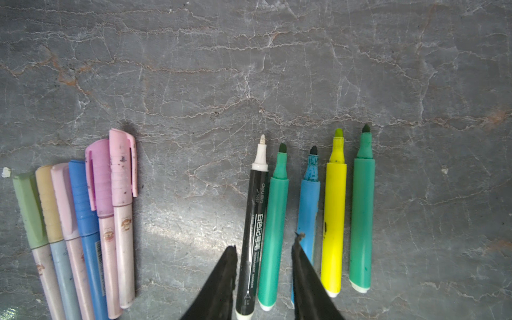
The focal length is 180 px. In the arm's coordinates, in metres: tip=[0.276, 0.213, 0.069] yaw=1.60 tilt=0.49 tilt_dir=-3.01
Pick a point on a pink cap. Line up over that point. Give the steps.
Pink cap: pixel (96, 151)
Spot straight below the gripper: (263, 224)
Error right in the image ~ -0.133 m
Error up in the image ~ 0.053 m
Image right, in the arm's axes = (cos(yaw), sin(yaw)) = (cos(1.60), sin(1.60)) = (-0.029, 1.000)
Image up, in the arm's axes = (-sin(yaw), cos(yaw)) = (-1.000, -0.029)
Move = error right * image right + error up * image up = -0.133 * (-0.029, 1.000) + 0.053 * (-1.000, -0.029) = (-0.049, -0.135) m
New position = tip + move = (0.276, 0.213) + (-0.049, -0.135) = (0.227, 0.078) m
Distance to move = sqrt((-0.049)**2 + (-0.135)**2) = 0.144 m
Lined up already (within 0.02 m)? 0.144 >= 0.02, so no
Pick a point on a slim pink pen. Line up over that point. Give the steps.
Slim pink pen: pixel (61, 180)
Spot straight below the gripper: (263, 224)
Error right in the image ~ -0.159 m
Error up in the image ~ 0.031 m
Image right, in the arm's axes = (cos(yaw), sin(yaw)) = (cos(1.60), sin(1.60)) = (-0.029, 1.000)
Image up, in the arm's axes = (-sin(yaw), cos(yaw)) = (-1.000, -0.029)
Move = error right * image right + error up * image up = -0.159 * (-0.029, 1.000) + 0.031 * (-1.000, -0.029) = (-0.026, -0.160) m
New position = tip + move = (0.276, 0.213) + (-0.026, -0.160) = (0.250, 0.053) m
Distance to move = sqrt((-0.026)**2 + (-0.160)**2) = 0.162 m
Lined up already (within 0.02 m)? 0.162 >= 0.02, so no
